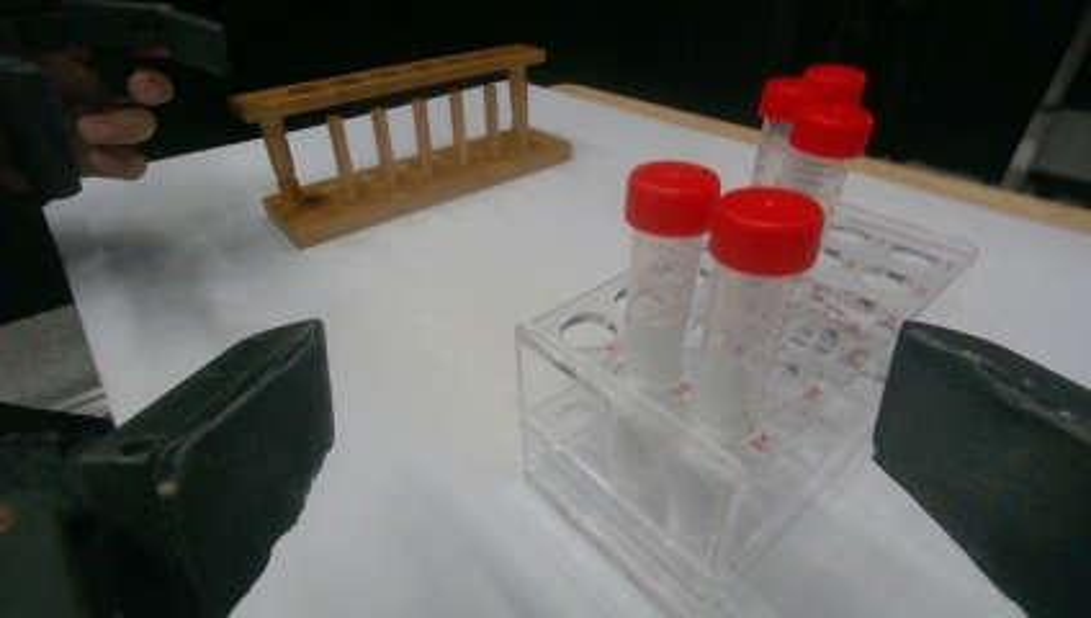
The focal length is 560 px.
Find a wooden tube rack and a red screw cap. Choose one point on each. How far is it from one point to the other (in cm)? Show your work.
Wooden tube rack: at (328, 209), depth ≈ 38.1 cm
Red screw cap: at (832, 130), depth ≈ 15.7 cm
Gap in the image plane ≈ 23.0 cm
Depth gap = 38.1 - 15.7 = 22.4 cm
Distance = √(gap in the image plane² + depth gap²) = √(23.0² + 22.4²) = 32.1 cm
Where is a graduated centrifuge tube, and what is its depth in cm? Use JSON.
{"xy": [768, 217], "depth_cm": 10.6}
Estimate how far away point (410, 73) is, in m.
0.401
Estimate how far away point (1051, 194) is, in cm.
171.5
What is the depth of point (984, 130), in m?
1.823
